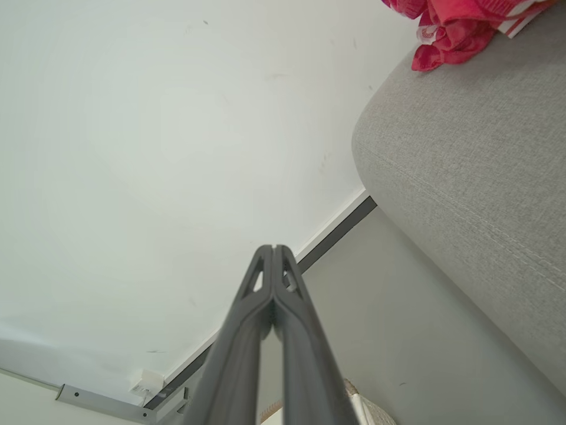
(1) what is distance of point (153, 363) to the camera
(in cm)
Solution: 98.1
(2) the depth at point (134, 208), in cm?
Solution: 71.5
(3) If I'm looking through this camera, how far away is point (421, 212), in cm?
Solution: 29.6
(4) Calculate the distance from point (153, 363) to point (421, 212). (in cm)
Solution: 106.7
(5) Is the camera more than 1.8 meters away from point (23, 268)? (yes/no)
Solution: no
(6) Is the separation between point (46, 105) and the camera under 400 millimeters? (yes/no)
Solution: no
